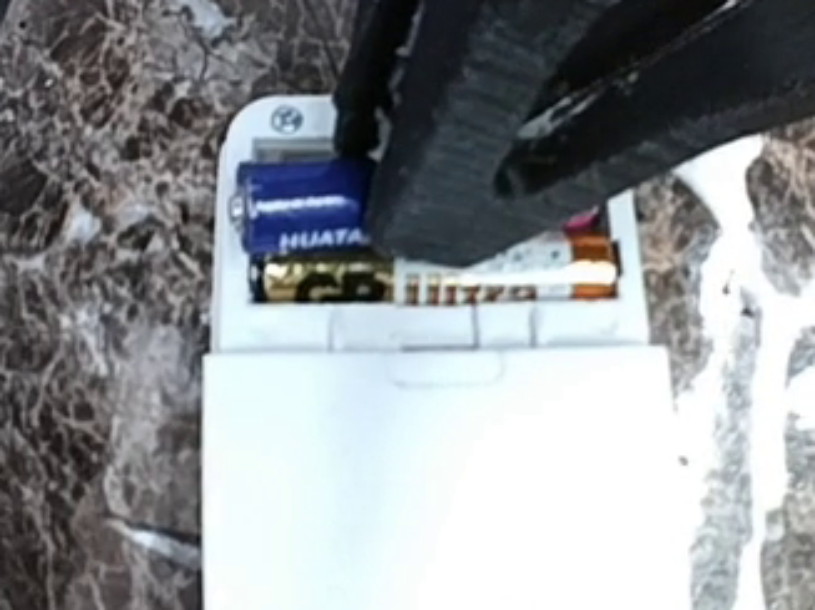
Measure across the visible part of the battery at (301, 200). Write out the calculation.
Real span ~ 1.1 cm
Edge pixels: (301, 160), (301, 252)
Span in the image = 252 - 160 = 92 px
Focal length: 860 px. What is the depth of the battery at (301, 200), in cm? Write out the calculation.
Depth = focal length * real span / span in the image = 860 * 1.1 / 92 = 10.3 cm
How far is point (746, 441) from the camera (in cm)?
11.3
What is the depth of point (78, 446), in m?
0.103
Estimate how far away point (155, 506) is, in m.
0.102
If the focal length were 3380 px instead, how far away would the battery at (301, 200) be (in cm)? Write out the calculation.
Depth = focal length * real span / span in the image = 3380 * 1.1 / 92 = 40.4 cm
